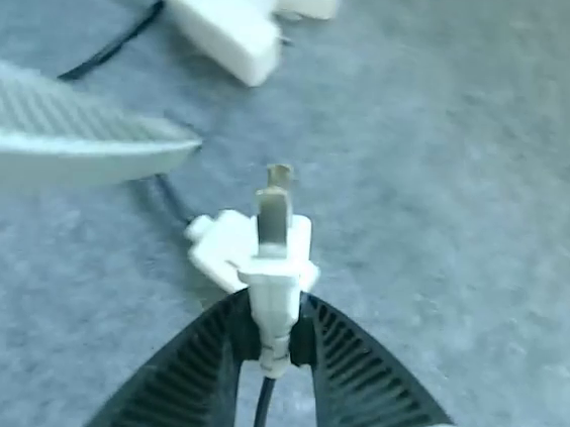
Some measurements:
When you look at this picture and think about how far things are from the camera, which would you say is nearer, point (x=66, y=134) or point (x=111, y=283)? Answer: point (x=66, y=134)
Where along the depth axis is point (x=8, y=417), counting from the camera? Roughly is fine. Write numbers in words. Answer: one hundred eighty-four millimetres
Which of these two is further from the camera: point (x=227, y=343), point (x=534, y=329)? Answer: point (x=534, y=329)
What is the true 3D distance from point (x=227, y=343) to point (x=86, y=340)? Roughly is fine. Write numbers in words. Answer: one hundred fifteen millimetres
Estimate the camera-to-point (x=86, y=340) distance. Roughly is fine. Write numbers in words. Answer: one hundred ninety-four millimetres
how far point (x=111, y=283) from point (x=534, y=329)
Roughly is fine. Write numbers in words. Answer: one hundred ninety-six millimetres
